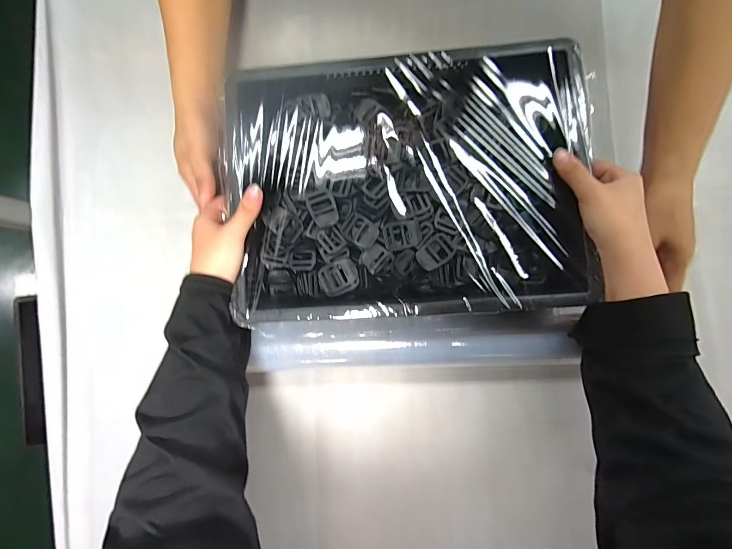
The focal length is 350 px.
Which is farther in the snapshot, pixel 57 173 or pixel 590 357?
pixel 57 173

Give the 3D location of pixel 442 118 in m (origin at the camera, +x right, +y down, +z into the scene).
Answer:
(0.077, -0.156, 0.350)

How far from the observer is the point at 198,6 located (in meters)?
0.349

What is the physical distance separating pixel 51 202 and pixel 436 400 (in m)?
0.541

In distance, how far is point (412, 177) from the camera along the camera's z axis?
1.172 ft

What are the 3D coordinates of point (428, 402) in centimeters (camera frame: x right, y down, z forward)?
(7.6, 15.6, 42.5)

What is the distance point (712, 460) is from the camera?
22.7 centimetres

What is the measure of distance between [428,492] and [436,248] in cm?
29.6

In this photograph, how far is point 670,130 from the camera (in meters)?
0.313

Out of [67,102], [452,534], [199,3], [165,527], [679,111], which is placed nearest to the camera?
[165,527]

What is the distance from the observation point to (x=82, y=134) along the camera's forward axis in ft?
1.523

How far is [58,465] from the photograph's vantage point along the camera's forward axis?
1.413 feet

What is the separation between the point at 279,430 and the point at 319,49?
0.489 metres

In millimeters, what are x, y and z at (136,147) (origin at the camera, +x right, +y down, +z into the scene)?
(-310, -171, 469)

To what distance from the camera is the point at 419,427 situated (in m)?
0.424

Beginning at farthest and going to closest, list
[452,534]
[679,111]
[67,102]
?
[67,102], [452,534], [679,111]

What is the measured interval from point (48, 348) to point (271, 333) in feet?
0.969

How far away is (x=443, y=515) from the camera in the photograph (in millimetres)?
417

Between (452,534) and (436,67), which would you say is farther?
(452,534)

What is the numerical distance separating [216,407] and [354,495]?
23.9 cm

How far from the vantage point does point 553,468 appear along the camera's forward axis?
397mm

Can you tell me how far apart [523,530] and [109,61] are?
0.794m

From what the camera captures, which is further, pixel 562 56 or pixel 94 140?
pixel 94 140
